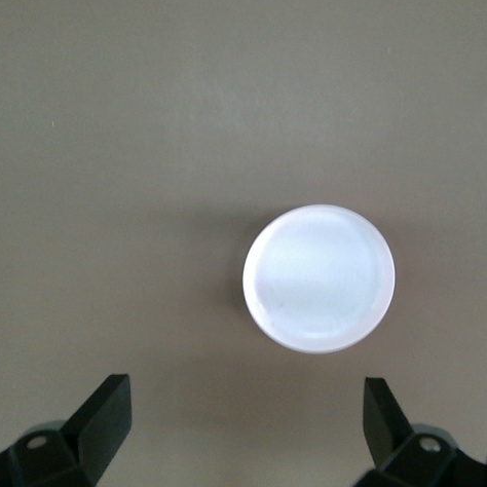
Prompt: Sideways distance, fingertips to the white plate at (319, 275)? A rough figure will do. Reply in plain English.
Response: 7 centimetres to the right to line up with the white plate.

Prompt: Determine the axial distance between the fingertips and the white plate. A rough figure will do. Tell me briefly.
Response: Still 34 centimetres.

